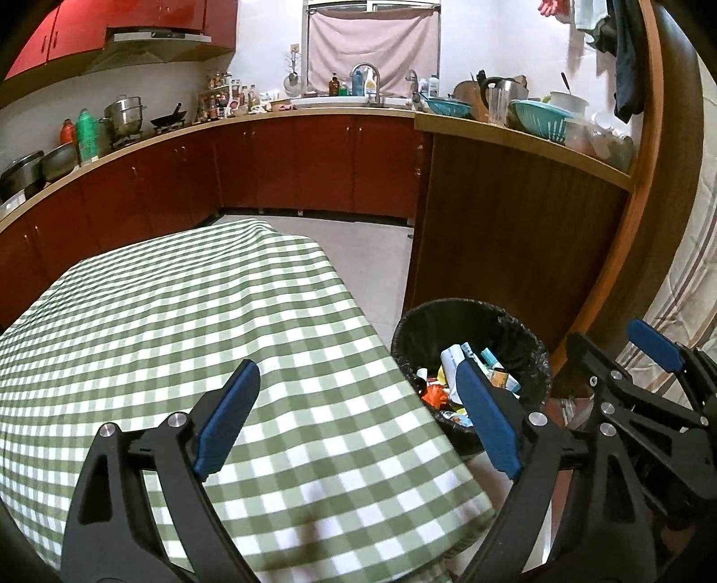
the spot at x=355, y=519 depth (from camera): 0.13 m
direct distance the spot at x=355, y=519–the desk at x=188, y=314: 0.27 m
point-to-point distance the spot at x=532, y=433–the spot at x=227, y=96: 2.57 m
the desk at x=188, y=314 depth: 0.28 m
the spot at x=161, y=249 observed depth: 0.44 m
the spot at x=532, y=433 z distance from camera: 0.06 m
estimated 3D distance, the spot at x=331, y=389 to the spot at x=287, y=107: 1.93 m
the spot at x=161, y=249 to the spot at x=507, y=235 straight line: 0.77 m
